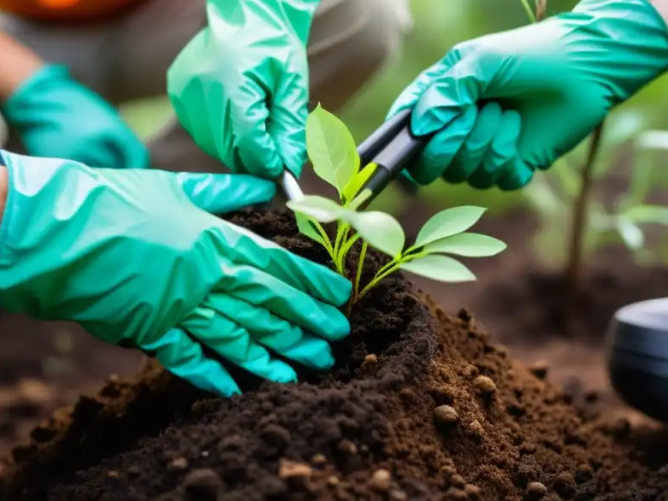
Operator: What's the depth to the teal latex glove at (161, 269), in centimeters? Number only.
Robot: 80.9
Operator: What's the depth to the seedling at (379, 224), in centimeters? Number only.
Robot: 73.8
Operator: What's the depth to the khaki pant at (133, 55), in centimeters? Number only.
Robot: 124.9
Operator: If you measured the teal latex glove at (161, 269) with a tape, what would you get along its longest side, in centimeters? Number only.
Robot: 22.0
Operator: 5 centimetres: is the teal latex glove at (161, 269) wider than that? Reply YES or NO.
Robot: YES
